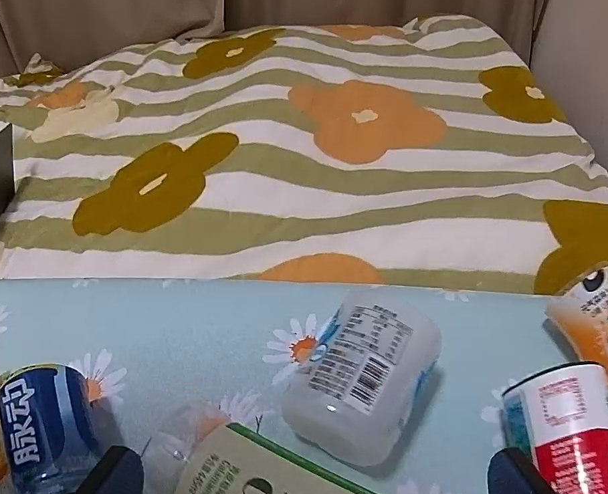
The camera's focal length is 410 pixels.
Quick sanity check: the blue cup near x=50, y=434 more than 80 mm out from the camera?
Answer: yes
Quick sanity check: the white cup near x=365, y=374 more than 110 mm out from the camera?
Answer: yes
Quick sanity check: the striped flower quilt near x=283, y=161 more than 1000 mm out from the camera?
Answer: no
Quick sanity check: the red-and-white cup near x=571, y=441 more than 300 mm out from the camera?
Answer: no
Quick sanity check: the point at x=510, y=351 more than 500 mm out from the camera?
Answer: no
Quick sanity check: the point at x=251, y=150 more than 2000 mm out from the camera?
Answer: no
